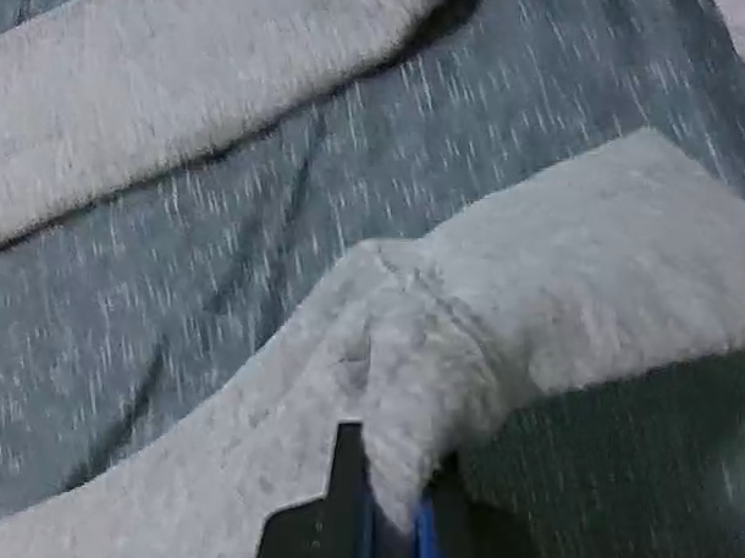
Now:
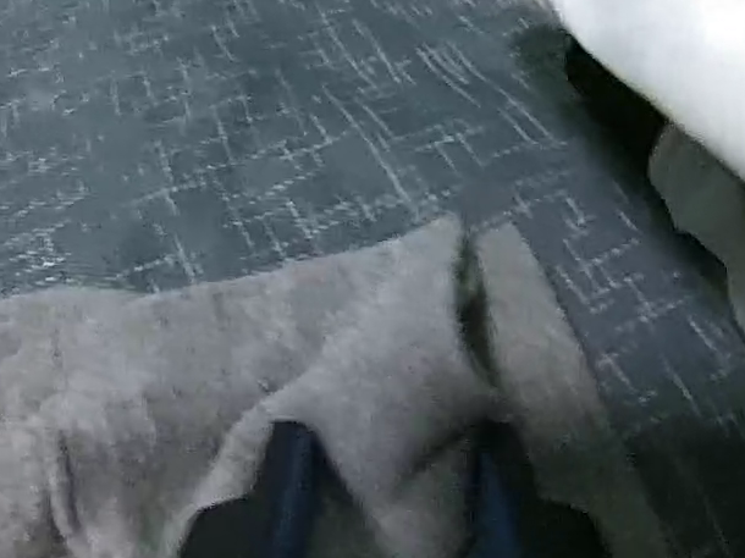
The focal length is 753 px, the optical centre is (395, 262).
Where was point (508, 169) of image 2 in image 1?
out of view
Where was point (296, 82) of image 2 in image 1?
out of view
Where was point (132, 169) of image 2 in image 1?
out of view
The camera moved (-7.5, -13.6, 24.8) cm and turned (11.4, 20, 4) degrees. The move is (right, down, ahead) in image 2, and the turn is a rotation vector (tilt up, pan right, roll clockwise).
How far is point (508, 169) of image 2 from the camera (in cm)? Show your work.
Same point in image 1: out of view, so can't triangulate
Depth ≈ 17.6 cm
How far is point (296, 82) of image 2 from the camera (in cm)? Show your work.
Same point in image 1: out of view, so can't triangulate
Depth ≈ 19.6 cm
